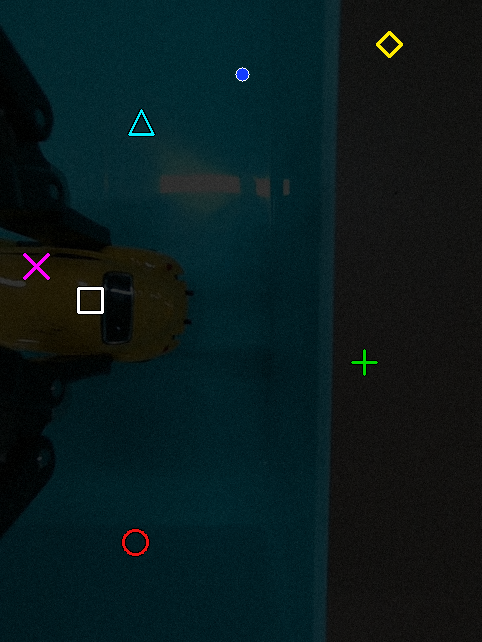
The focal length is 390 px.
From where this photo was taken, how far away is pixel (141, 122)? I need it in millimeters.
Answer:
about 200 mm
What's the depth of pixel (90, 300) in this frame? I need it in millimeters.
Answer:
about 137 mm
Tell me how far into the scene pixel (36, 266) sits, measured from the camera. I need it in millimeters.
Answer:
about 135 mm
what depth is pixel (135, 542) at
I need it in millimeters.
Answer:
about 218 mm
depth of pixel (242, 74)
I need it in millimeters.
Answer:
about 195 mm
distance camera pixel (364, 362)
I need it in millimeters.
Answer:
about 216 mm
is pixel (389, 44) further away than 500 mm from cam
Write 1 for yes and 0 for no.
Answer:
0
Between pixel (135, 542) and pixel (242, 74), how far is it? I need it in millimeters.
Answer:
about 257 mm
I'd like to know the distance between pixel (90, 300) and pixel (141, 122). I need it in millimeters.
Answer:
about 115 mm
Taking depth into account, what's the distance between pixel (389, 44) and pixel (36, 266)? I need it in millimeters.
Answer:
about 200 mm
